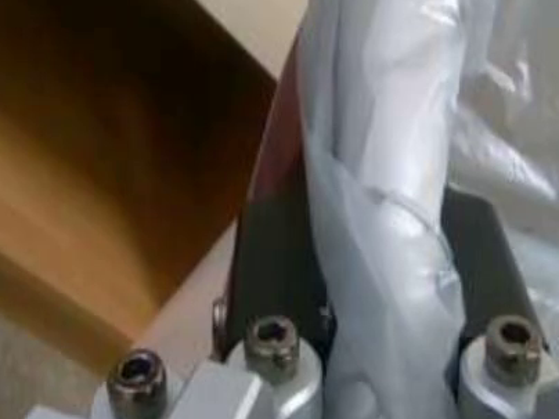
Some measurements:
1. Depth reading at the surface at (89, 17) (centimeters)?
59.9 cm
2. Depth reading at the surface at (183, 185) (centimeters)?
60.4 cm
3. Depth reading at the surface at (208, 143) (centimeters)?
64.2 cm
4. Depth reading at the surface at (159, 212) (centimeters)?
57.1 cm
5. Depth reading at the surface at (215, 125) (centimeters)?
65.4 cm
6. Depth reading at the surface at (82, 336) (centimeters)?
49.9 cm
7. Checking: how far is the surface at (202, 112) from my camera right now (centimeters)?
66.0 cm
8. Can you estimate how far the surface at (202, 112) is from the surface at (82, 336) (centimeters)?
22.4 cm
